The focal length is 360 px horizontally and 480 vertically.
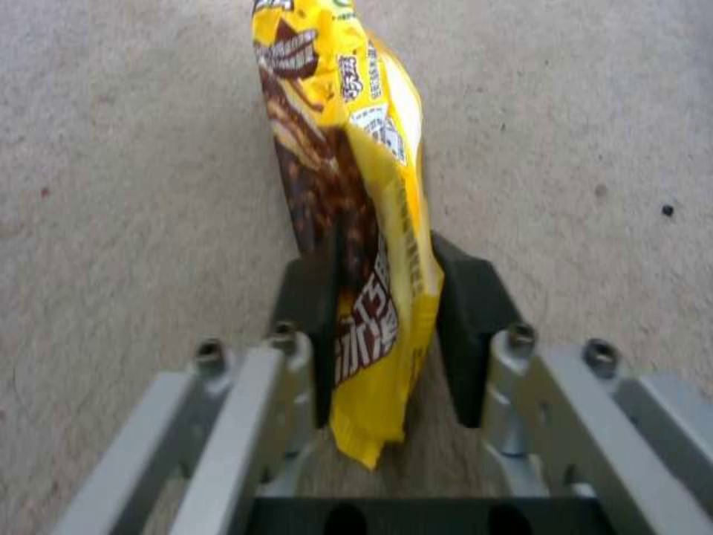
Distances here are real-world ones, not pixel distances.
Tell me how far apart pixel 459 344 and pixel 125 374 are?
0.12m

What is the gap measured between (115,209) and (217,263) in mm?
53

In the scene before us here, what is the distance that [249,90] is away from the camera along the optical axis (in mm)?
201

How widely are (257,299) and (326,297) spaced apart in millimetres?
61

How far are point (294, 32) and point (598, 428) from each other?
0.12 meters

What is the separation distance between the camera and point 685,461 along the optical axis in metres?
0.06

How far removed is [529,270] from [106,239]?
0.18 m

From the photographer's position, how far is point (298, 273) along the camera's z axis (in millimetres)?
105

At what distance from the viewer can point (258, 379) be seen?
0.07 meters

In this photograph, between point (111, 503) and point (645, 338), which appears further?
point (645, 338)

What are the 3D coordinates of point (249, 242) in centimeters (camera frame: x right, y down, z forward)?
(-4.7, -0.9, 15.8)

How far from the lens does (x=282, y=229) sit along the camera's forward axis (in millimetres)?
164

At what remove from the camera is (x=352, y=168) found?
0.12 m

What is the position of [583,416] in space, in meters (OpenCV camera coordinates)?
(0.039, 0.019, 0.062)

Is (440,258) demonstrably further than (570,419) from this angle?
Yes

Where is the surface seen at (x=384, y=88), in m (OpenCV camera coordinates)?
(0.009, -0.044, 0.118)

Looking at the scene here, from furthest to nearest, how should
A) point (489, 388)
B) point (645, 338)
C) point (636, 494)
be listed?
1. point (645, 338)
2. point (489, 388)
3. point (636, 494)

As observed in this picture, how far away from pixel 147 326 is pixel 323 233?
7.3 centimetres

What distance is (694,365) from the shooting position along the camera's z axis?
0.14m

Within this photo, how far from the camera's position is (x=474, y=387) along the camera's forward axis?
0.09 meters

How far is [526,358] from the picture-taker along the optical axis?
8.2 centimetres

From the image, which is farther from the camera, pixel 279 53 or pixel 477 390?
pixel 279 53

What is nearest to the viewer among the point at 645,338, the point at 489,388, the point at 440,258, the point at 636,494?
the point at 636,494
